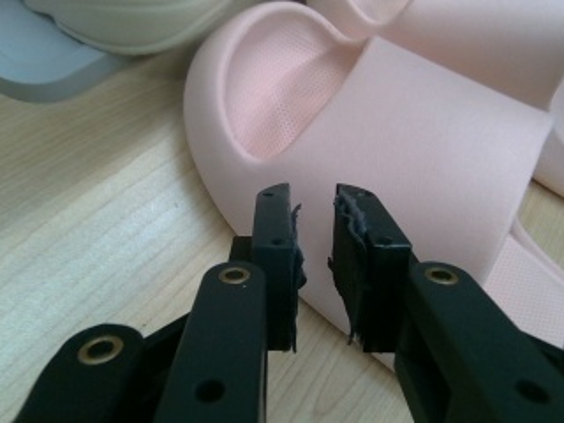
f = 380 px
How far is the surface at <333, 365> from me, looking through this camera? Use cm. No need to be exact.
About 16 cm
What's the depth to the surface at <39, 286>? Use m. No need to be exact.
About 0.13 m
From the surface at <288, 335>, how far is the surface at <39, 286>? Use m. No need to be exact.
About 0.10 m
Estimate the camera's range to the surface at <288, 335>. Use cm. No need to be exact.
About 8 cm
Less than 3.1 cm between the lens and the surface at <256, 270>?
No
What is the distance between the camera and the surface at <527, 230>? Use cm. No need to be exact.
About 23 cm
